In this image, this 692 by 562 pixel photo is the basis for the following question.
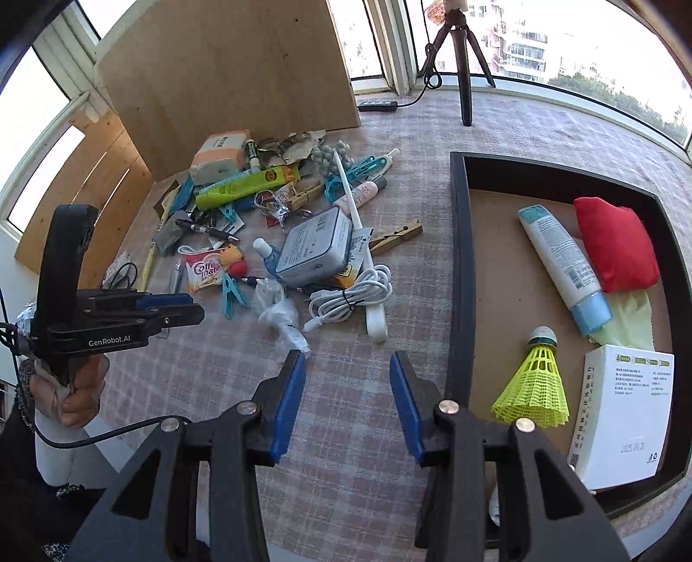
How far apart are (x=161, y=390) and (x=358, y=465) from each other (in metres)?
0.256

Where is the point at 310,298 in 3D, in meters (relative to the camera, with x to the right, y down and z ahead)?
(-0.032, 0.009, 0.235)

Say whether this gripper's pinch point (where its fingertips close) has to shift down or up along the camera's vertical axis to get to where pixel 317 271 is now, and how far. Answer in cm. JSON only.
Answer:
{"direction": "up", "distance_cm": 5.0}

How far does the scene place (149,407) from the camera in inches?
10.02

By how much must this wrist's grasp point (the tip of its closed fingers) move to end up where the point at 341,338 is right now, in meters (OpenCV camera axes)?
(-0.006, 0.008, 0.104)

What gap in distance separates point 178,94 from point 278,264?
0.435 metres

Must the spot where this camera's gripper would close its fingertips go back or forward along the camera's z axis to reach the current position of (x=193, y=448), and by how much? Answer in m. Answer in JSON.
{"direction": "back", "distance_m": 0.069}

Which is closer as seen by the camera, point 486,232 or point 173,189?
point 486,232

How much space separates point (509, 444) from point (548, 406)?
3.77 inches

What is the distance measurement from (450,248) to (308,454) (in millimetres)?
229

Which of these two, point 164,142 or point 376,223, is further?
point 164,142

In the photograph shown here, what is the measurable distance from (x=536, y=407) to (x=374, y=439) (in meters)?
0.127

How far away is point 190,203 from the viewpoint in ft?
1.255

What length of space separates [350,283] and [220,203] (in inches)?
9.18

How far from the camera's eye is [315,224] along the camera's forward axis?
247 millimetres

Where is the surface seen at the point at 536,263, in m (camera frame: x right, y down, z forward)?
(0.181, -0.023, 0.207)

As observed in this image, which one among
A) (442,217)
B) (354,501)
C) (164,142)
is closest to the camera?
(354,501)

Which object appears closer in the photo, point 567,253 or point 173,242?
point 567,253

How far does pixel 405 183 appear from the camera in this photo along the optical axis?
289 mm

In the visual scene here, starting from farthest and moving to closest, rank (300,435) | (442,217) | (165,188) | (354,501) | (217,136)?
(165,188) → (217,136) → (442,217) → (300,435) → (354,501)

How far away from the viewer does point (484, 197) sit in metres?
0.252

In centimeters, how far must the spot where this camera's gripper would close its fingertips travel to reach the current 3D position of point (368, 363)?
9.4

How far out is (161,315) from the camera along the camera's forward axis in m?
0.181

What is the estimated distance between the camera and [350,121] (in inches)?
14.08

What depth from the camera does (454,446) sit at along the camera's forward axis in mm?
60

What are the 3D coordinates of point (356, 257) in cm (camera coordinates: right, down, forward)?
(0.8, -2.6, 22.5)

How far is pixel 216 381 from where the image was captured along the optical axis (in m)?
0.246
